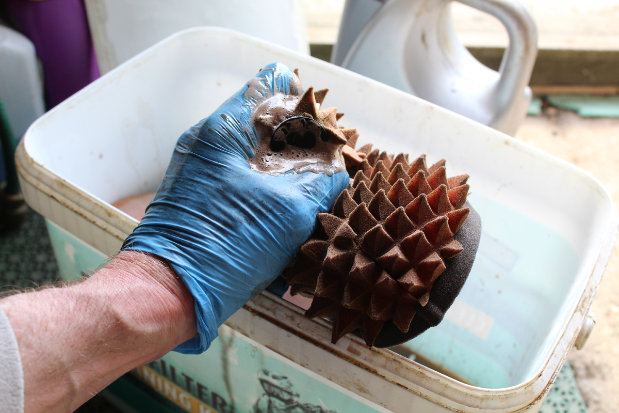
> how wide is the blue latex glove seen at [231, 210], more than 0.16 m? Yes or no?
No.
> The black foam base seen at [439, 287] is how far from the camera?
0.413 m.
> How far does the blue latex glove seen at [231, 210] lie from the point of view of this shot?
0.428 m.
